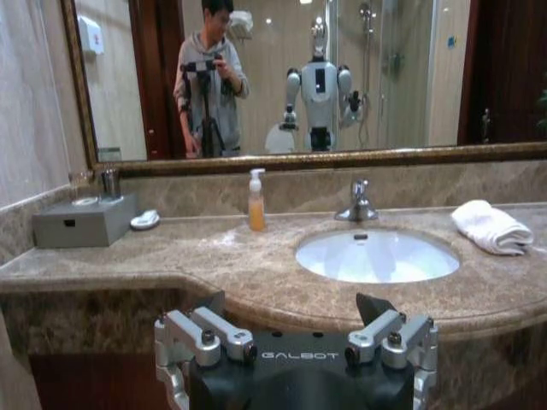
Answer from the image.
(1) What's the depth to the point at (x=170, y=31)?
[A] 44.2 inches [B] 88.3 inches
Solution: B
(2) Distance to the point at (x=341, y=164) exceeds distance to the point at (x=385, y=387) by how much?
[A] 9.6 inches [B] 18.8 inches [C] 71.5 inches [D] 36.7 inches
Solution: D
(3) Quick one: the point at (x=270, y=98) nearer the lens than the point at (x=155, y=98)?
[A] No [B] Yes
Solution: A
(4) The point at (x=147, y=215) and the point at (x=341, y=164): distance?
[A] 29.7 inches [B] 44.2 inches
Solution: A
